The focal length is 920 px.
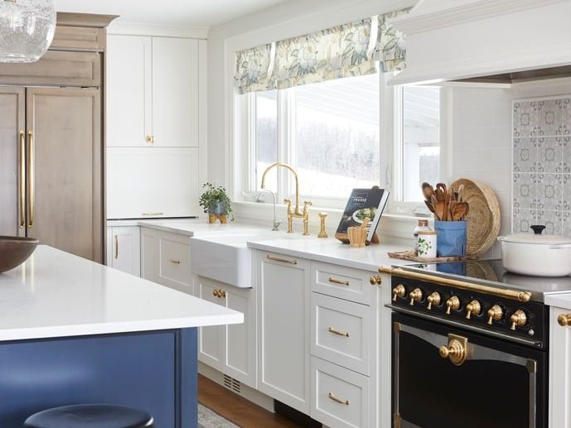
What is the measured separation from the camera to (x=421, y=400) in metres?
3.52

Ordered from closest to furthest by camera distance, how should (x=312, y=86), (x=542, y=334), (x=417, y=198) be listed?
1. (x=542, y=334)
2. (x=417, y=198)
3. (x=312, y=86)

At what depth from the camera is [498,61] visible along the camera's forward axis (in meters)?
3.25

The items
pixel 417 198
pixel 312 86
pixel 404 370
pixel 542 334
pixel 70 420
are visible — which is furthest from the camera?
pixel 312 86

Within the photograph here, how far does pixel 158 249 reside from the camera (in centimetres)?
612

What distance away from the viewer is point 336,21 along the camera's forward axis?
5.06 meters

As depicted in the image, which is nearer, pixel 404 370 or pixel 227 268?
pixel 404 370

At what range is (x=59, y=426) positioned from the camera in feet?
7.13

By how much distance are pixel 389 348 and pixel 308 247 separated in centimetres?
92

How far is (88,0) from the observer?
5504 millimetres

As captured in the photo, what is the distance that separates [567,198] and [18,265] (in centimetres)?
215

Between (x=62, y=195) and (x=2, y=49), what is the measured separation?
3589mm

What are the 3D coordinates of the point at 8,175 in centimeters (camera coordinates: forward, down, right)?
(593, -26, -181)

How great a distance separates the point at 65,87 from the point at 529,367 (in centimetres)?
402

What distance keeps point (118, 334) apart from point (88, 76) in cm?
377

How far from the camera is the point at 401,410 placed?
366 centimetres

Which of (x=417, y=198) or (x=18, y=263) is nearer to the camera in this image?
(x=18, y=263)

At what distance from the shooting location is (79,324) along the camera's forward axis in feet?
7.90

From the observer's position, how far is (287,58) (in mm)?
5606

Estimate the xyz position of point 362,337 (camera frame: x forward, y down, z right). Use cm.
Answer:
(392, 52, 32)

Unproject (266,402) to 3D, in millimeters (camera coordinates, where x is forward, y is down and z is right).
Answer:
(4953, 1014, -103)

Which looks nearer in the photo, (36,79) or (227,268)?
(227,268)

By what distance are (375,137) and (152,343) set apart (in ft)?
8.52
